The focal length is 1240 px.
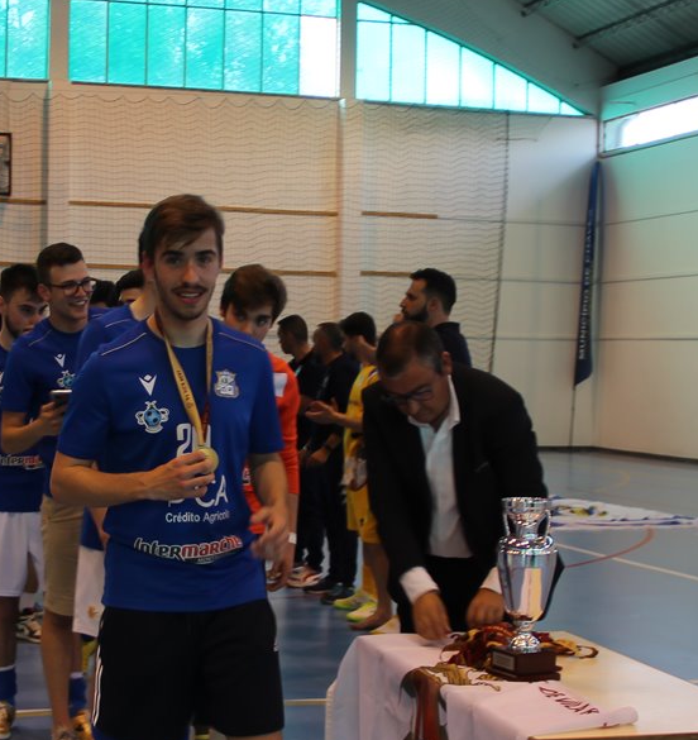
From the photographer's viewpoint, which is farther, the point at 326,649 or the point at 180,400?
the point at 326,649

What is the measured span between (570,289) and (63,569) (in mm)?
21902

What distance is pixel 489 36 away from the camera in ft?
80.1

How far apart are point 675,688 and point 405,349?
1133 millimetres

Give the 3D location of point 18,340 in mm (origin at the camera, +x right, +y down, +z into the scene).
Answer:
(-1220, -109, 4512)

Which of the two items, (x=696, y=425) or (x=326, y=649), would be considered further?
(x=696, y=425)

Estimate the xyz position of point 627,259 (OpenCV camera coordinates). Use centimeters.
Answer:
(541, -212, 2479)

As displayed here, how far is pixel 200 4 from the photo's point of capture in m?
22.3

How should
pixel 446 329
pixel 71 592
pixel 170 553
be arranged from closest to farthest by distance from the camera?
pixel 170 553 < pixel 71 592 < pixel 446 329

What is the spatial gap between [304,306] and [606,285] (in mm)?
6516

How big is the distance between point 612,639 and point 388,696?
4242mm

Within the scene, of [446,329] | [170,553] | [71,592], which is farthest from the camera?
[446,329]

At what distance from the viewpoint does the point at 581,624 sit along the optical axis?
7732mm

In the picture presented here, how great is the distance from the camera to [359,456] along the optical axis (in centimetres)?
769

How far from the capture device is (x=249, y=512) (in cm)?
311

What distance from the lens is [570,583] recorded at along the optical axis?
30.5ft

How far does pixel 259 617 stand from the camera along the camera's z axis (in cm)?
306

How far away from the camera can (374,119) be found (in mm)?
23676

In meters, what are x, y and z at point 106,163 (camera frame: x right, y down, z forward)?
(-4.31, -3.67, 22.03)

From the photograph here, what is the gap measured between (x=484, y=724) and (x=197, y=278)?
124cm

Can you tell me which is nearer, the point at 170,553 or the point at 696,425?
the point at 170,553

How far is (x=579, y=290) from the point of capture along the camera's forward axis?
84.1 feet

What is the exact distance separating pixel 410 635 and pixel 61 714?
165cm
